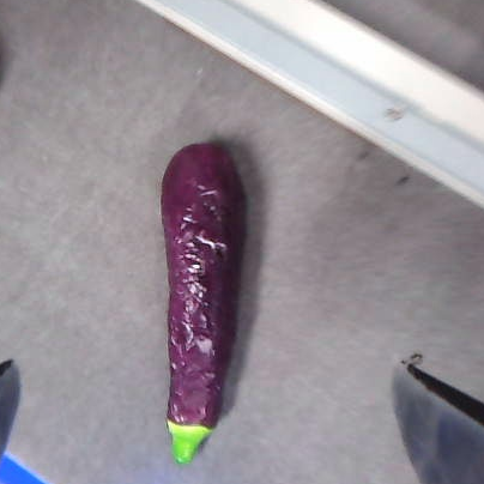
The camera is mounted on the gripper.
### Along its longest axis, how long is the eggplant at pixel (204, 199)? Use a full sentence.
The estimated length of the eggplant at pixel (204, 199) is 15.5cm.

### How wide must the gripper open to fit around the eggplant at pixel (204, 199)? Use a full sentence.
To grasp the eggplant at pixel (204, 199), the gripper must open about 3.5cm.

